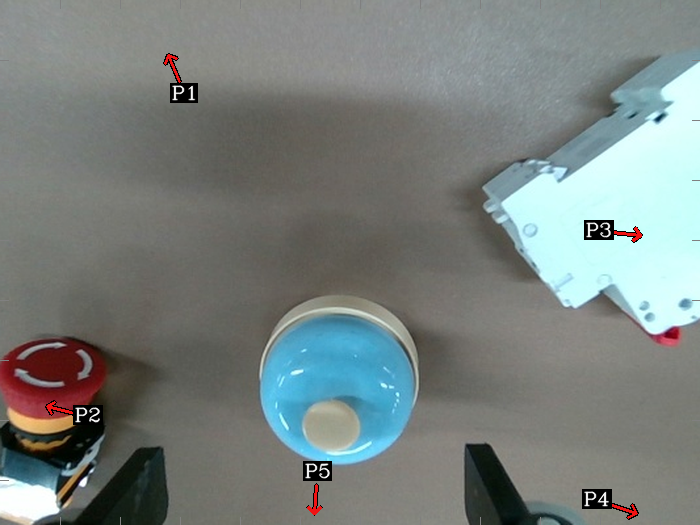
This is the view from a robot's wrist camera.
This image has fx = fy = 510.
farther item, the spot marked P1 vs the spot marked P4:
the spot marked P4
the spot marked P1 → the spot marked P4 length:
27 centimeters
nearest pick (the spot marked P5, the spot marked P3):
the spot marked P3
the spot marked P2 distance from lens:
19 centimeters
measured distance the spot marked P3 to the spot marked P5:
18 centimeters
